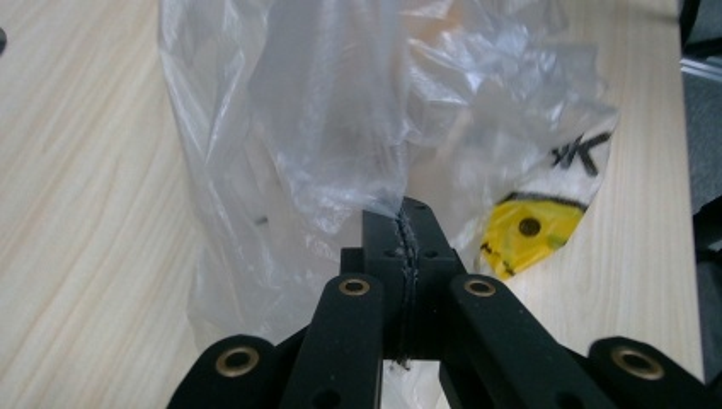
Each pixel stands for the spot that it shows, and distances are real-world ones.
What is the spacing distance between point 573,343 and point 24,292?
312 millimetres

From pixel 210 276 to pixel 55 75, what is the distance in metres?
0.190

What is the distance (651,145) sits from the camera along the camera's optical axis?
0.856 feet

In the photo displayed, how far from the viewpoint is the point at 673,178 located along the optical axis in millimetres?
253

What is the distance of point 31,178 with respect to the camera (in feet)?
0.755

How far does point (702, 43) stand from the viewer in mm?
1076

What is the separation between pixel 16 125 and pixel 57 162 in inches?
1.68

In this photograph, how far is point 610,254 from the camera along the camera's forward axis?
231 millimetres

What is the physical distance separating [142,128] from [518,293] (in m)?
0.263

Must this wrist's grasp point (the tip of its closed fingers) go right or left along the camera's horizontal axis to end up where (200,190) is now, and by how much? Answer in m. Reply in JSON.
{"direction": "left", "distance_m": 0.108}

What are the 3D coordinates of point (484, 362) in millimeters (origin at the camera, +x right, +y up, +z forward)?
(19, -25, 58)

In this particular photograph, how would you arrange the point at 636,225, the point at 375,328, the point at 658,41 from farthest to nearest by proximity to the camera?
the point at 658,41 > the point at 636,225 > the point at 375,328

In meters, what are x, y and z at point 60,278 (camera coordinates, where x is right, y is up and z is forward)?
(-0.172, -0.042, 0.210)

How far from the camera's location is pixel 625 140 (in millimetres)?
261

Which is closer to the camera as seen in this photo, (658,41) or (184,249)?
(184,249)

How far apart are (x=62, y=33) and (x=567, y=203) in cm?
36.8

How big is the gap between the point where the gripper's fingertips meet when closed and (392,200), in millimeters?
12

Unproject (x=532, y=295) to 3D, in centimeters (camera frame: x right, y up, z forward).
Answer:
(10.2, -5.4, 21.9)

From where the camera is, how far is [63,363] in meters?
0.195

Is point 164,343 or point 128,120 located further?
point 128,120

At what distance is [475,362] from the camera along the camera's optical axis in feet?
0.200

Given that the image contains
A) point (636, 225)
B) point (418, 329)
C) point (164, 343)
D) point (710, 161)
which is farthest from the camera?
point (710, 161)

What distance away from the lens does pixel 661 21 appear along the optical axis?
0.305 metres

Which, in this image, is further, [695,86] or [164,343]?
[695,86]

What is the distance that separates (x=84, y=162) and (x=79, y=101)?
1.94 inches

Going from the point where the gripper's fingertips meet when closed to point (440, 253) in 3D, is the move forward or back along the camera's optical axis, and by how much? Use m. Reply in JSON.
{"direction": "back", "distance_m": 0.031}

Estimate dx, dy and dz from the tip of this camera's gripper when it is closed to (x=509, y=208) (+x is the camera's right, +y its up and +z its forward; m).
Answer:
(0.077, 0.005, 0.101)
